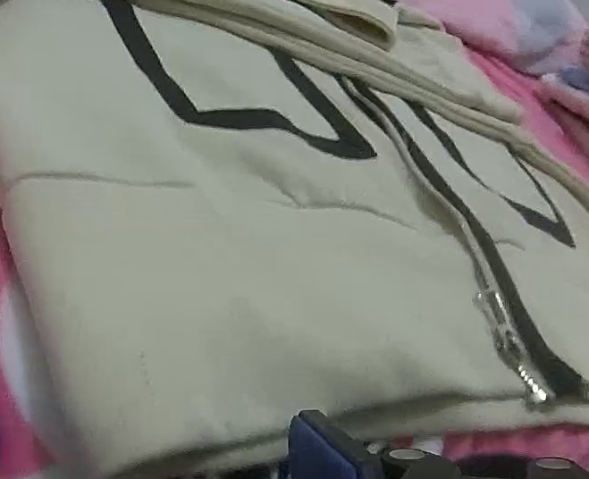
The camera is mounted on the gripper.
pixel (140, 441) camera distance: 0.144 meters.
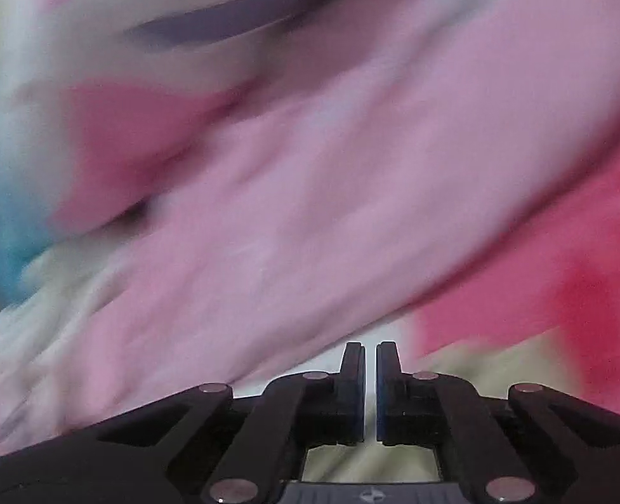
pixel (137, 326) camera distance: 0.380 meters.
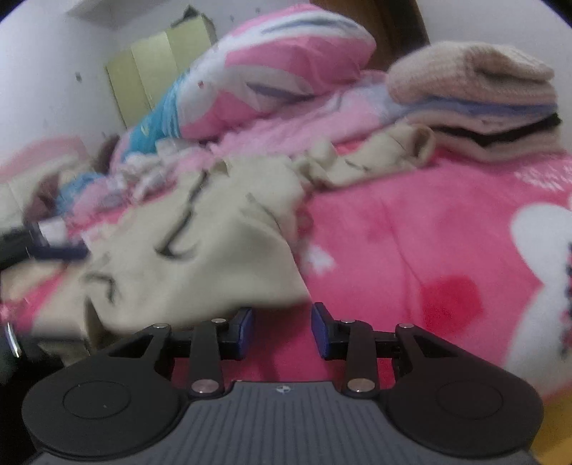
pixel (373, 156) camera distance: 0.367 meters.
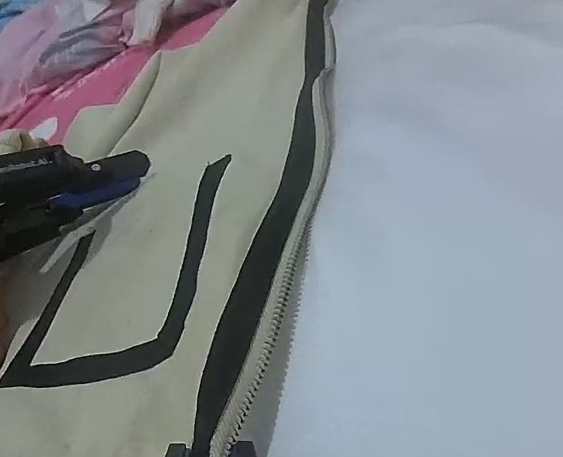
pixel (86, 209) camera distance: 0.339 meters.
